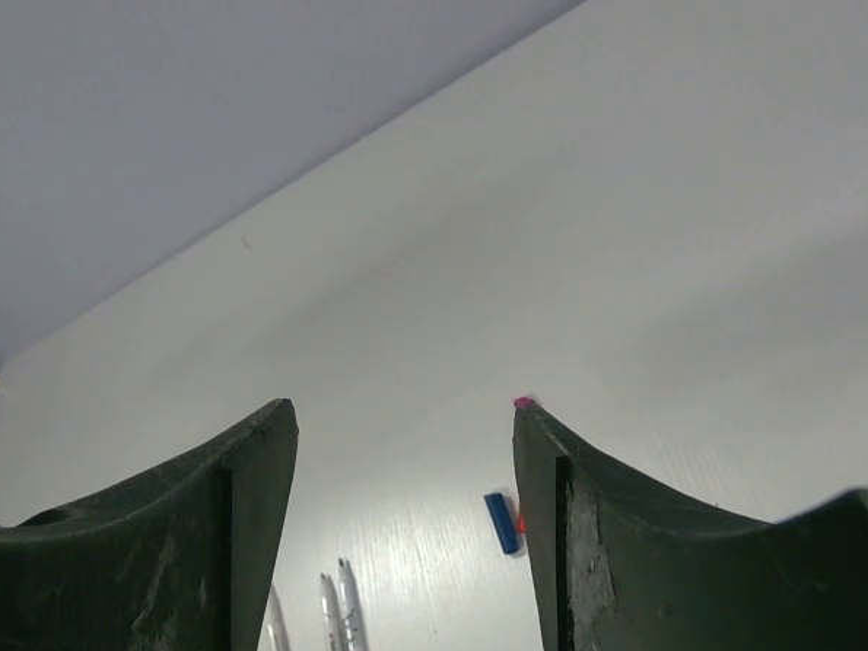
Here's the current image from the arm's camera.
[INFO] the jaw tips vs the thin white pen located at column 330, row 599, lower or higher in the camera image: higher
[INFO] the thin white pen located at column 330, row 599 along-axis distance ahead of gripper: 40mm
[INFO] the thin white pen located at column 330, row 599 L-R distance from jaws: 67mm left
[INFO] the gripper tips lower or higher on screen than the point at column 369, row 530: higher
